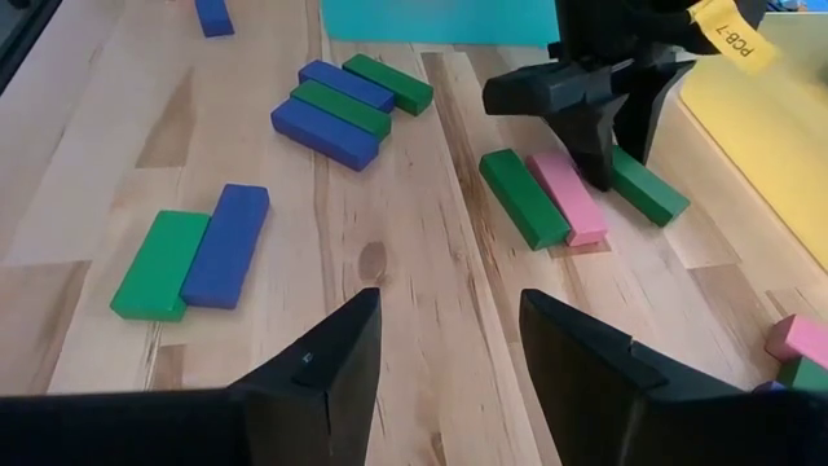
Input: Looking at this photo, which direction (right or left) should the gripper shift to line up with the pink block seen at (550, 166)?
Output: right
Input: Which horizontal direction, as seen in the wrist camera image, should the green block seen at (148, 299) be moved so it's aligned with the gripper?
Output: right
Input: Does moving the gripper forward 6 centimeters result in the fingertips stopping short of the blue block seen at (211, 290)? Answer yes or no.
Output: yes
Input: To avoid the blue block seen at (211, 290), does the gripper go right or left?
Output: right
Input: Which vertical direction in the frame gets the blue block seen at (211, 290) over to the pink block seen at (550, 166)?
Output: up
